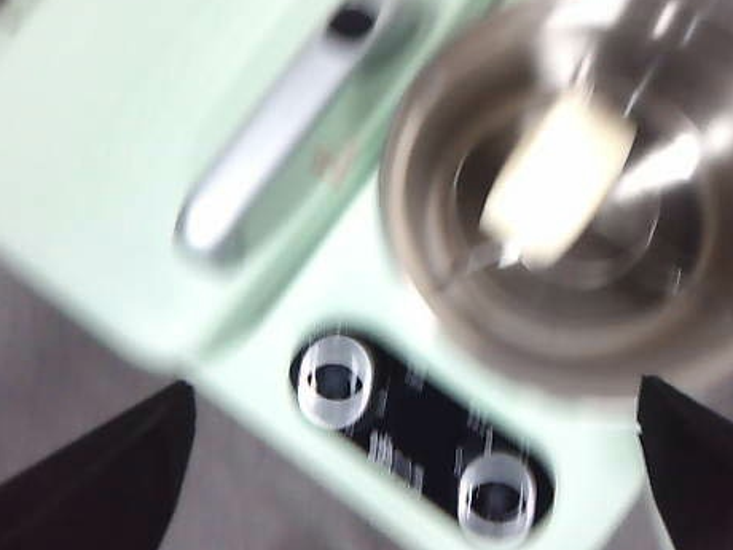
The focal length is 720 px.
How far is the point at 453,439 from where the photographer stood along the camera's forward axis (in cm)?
32.1

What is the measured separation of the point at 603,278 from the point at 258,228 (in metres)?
0.139

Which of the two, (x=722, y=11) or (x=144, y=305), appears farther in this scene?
(x=144, y=305)

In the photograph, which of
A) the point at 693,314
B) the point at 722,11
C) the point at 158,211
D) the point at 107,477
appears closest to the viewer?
the point at 107,477

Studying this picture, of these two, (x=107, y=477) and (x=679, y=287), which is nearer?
(x=107, y=477)

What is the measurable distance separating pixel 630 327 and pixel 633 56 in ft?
0.323

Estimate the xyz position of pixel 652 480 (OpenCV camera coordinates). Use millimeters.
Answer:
(46, 33, 114)

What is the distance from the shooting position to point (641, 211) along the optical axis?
0.881 ft

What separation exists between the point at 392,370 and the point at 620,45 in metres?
0.167

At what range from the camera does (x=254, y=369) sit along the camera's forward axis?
0.335 metres

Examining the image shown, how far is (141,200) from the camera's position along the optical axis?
0.310m

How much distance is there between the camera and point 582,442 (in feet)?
1.034

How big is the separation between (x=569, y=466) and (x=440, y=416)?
2.36 inches

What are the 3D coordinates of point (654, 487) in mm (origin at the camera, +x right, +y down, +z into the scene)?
(46, 34, 114)

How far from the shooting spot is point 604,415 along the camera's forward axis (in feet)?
0.773

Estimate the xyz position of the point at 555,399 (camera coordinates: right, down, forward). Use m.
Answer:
(0.063, 0.041, 0.238)

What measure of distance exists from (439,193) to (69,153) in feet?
0.536

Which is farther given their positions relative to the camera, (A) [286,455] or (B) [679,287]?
(A) [286,455]

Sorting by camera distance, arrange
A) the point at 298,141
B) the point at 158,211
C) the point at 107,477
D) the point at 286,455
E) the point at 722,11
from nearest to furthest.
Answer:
the point at 107,477
the point at 722,11
the point at 298,141
the point at 158,211
the point at 286,455

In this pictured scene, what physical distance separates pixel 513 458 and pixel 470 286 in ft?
0.307

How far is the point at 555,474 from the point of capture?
0.317 meters

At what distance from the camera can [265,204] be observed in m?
0.295

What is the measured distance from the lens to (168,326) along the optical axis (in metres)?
0.310
